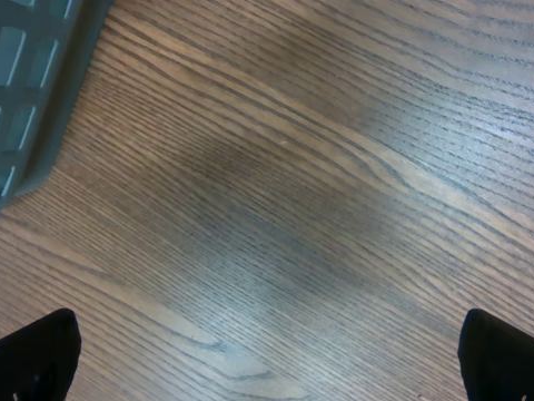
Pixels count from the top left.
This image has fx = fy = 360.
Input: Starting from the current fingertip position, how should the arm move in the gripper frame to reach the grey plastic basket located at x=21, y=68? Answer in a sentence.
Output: Head 11.6 cm to the left, 5.4 cm up and 11.1 cm forward.
